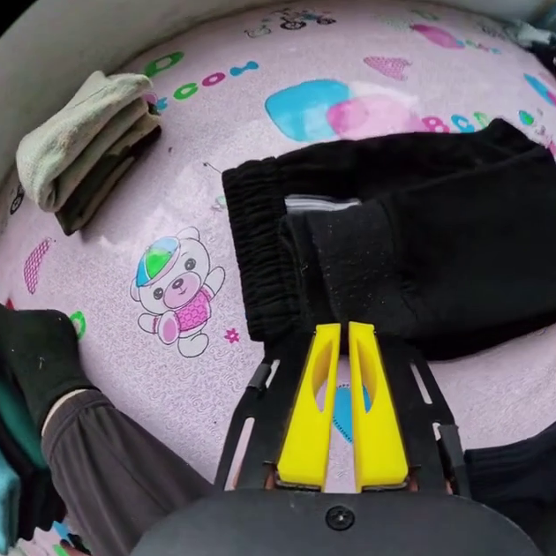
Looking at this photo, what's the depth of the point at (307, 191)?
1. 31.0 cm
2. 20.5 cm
1
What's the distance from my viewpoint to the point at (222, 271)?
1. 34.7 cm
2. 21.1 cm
1
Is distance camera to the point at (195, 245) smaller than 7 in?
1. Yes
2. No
2
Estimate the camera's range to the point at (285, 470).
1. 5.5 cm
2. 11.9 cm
1
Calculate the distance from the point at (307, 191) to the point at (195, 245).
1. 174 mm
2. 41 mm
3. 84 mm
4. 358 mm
1
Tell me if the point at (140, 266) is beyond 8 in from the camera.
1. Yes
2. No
1
